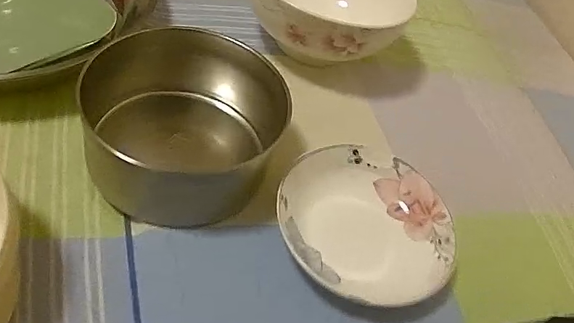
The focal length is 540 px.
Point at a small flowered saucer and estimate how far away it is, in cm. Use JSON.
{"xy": [366, 226], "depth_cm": 30.8}
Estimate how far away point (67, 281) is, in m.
0.257
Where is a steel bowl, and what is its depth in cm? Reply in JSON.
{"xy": [185, 123], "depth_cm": 32.3}
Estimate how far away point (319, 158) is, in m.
0.304
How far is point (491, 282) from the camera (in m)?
0.305
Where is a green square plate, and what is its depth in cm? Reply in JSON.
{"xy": [14, 19], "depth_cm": 35.2}
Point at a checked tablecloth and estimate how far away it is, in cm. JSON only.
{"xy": [268, 298], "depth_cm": 27.2}
